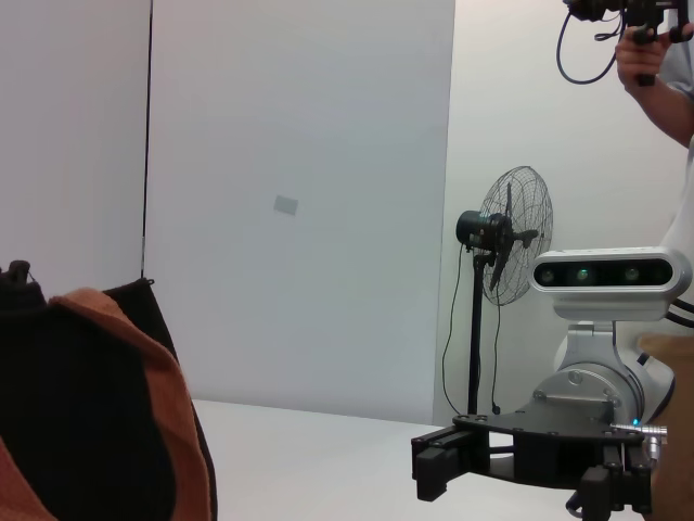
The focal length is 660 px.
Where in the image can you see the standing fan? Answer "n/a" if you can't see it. 510,233
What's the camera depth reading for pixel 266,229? 85.6 centimetres
